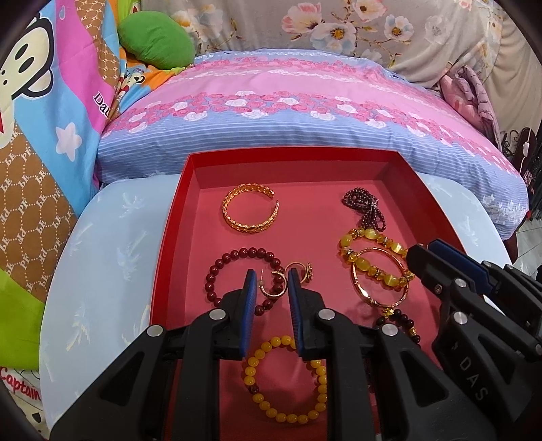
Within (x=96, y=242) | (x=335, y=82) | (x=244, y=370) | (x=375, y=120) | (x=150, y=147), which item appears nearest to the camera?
(x=244, y=370)

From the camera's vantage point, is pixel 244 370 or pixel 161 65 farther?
pixel 161 65

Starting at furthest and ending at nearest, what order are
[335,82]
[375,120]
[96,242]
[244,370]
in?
[335,82]
[375,120]
[96,242]
[244,370]

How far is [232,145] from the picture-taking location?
10.48 inches

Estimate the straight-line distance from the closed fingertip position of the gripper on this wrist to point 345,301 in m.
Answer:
0.070

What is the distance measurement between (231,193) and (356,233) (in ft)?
0.432

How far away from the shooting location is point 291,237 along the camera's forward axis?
0.189 metres

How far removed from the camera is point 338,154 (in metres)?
0.211

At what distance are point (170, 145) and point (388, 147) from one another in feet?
1.061

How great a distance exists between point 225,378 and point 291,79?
55.6 centimetres

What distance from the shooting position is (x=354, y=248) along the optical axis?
182 millimetres

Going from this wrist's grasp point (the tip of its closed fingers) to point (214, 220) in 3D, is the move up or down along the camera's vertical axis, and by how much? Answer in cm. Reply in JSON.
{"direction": "up", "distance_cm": 3.5}

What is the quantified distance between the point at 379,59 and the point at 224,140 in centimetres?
102.3

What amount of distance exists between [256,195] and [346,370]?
0.622ft

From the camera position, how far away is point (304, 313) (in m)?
0.078

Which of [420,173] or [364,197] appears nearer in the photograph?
[364,197]

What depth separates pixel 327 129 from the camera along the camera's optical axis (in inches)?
10.40

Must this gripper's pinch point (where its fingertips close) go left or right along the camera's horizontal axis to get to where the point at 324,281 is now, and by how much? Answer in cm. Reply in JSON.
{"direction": "right", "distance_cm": 4.4}

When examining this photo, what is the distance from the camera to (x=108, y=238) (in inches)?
7.19

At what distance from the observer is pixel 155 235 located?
0.619ft

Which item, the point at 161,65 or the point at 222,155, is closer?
the point at 222,155

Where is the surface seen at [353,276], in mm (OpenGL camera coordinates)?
(69, -48, -162)

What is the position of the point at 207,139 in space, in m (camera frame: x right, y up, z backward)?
(-0.087, 0.110, -0.260)

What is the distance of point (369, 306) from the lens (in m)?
0.147

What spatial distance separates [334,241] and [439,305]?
0.424ft

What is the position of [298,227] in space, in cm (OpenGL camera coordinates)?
(2.6, -0.7, -19.5)

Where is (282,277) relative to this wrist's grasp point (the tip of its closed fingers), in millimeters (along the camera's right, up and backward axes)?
(9, -11, -31)
